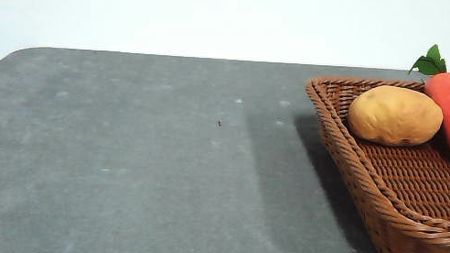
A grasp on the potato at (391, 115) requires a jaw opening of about 6.2 centimetres.
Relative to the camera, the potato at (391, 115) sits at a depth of 43.1 centimetres.
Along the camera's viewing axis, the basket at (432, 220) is 25.3 centimetres out.
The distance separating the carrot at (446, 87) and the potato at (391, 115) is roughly 7.8 centimetres.
